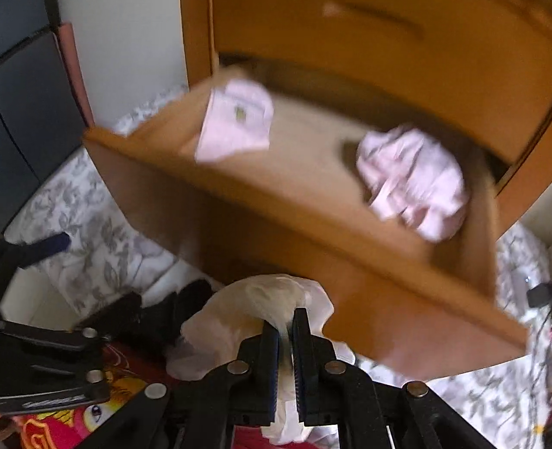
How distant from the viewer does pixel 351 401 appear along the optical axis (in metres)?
0.057

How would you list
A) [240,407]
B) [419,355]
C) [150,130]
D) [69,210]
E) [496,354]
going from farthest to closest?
[69,210] → [150,130] → [419,355] → [496,354] → [240,407]

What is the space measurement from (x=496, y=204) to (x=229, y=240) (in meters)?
0.287

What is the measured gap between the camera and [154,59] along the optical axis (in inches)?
31.90

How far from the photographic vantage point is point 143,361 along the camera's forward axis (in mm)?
202

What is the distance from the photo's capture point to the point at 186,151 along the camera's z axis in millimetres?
302

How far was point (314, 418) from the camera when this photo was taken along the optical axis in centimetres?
5.9

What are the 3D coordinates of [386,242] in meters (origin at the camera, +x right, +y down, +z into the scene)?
(0.108, 0.016, 0.243)

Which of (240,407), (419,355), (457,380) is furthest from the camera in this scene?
(457,380)

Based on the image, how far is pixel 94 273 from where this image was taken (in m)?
0.385

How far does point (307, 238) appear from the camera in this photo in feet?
0.432

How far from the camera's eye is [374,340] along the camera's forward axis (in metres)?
0.179

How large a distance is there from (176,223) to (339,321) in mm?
149

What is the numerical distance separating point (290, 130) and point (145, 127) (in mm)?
184

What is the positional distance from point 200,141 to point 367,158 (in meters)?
0.186

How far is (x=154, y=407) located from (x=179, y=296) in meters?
0.228

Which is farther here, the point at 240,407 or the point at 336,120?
the point at 336,120

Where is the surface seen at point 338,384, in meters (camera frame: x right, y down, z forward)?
(0.018, 0.047, 0.066)

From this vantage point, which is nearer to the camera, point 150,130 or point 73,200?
point 150,130

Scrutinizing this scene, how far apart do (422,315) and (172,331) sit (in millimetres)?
220

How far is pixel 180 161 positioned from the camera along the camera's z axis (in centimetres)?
15.7

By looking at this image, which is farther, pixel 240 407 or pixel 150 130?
pixel 150 130

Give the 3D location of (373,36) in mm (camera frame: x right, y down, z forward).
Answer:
(89, -178, 190)
